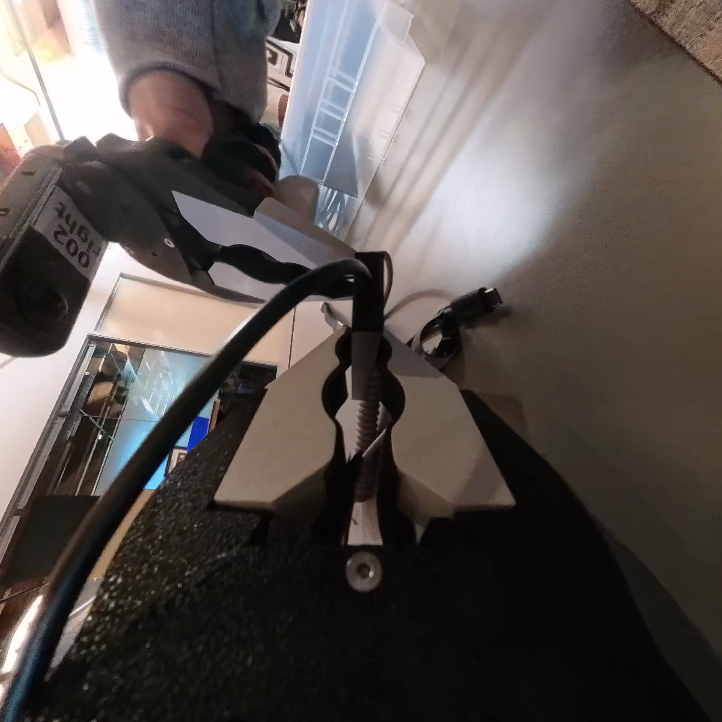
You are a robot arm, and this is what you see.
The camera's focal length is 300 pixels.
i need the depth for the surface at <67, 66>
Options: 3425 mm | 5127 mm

3425 mm

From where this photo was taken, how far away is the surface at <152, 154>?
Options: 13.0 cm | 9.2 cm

13.0 cm

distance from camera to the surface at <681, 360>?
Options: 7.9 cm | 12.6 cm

7.9 cm

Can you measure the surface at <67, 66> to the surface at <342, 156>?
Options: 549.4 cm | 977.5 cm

549.4 cm

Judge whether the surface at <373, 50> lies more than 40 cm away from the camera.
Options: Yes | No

No

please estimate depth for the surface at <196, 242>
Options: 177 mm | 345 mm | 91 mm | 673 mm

177 mm

